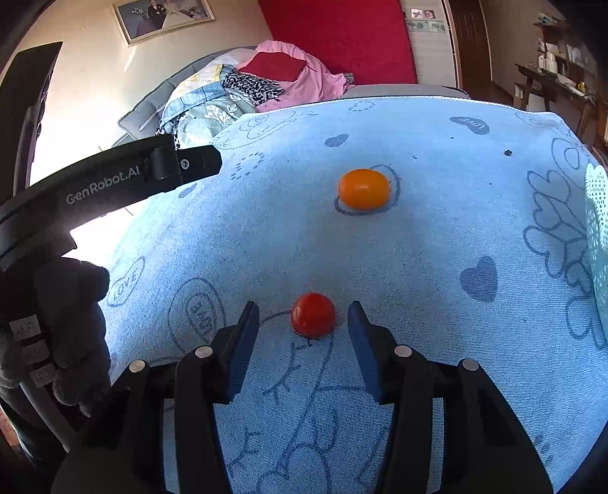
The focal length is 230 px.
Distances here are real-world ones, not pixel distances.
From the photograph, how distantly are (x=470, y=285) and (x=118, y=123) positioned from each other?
1860 millimetres

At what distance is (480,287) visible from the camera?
0.396 feet

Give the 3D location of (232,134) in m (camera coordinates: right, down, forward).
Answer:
(-0.149, -0.249, 0.448)

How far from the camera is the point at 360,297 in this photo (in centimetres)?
14.8

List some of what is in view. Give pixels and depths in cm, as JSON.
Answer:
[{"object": "small red tomato", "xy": [312, 314], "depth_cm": 12.8}, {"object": "orange oval fruit", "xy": [364, 189], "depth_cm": 17.7}]

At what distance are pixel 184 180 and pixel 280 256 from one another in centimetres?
10.7

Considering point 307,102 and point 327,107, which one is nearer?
point 327,107

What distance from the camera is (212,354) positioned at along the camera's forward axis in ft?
0.239

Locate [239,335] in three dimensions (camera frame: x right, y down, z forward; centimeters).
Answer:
(-2.5, 3.4, 8.7)

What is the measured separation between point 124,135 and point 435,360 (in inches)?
76.30

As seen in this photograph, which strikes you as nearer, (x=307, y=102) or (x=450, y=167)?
(x=450, y=167)

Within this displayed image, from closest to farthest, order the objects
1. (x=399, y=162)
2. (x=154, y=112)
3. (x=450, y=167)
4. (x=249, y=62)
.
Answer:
(x=450, y=167), (x=399, y=162), (x=154, y=112), (x=249, y=62)

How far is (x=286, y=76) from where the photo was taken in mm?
1325

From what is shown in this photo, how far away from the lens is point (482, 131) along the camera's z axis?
0.223 m

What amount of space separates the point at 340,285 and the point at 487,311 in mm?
104

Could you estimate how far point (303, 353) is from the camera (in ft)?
0.444

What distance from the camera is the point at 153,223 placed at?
0.987ft

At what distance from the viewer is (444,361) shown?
4.08 inches
